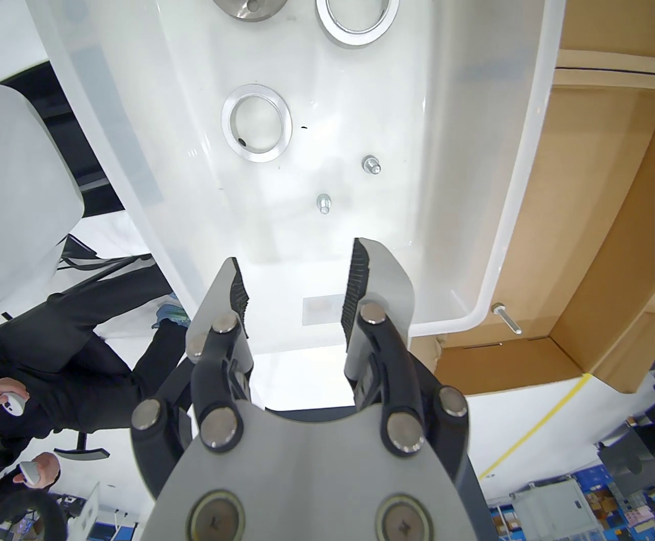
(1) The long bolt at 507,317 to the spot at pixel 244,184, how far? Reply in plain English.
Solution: My estimate is 320 mm.
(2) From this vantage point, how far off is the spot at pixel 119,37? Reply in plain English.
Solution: Maybe 117 mm.
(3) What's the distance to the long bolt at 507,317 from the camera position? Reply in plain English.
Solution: I'd say 271 mm.
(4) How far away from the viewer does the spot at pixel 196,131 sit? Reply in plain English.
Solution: Roughly 183 mm from the viewpoint.
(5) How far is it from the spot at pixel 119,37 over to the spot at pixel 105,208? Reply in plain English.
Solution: About 599 mm.
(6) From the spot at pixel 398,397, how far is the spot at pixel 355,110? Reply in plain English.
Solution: It's about 184 mm.
